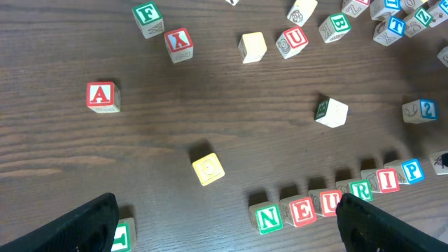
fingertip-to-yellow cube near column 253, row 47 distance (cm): 26.2
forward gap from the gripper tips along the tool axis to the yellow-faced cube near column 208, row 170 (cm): 14.9
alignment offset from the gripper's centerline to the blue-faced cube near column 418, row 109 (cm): 29.4 right; 5.6 down
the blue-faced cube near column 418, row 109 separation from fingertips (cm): 38.9
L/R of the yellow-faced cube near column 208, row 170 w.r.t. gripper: left
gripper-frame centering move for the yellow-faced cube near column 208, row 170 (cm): 1.9 left; 9.4 down
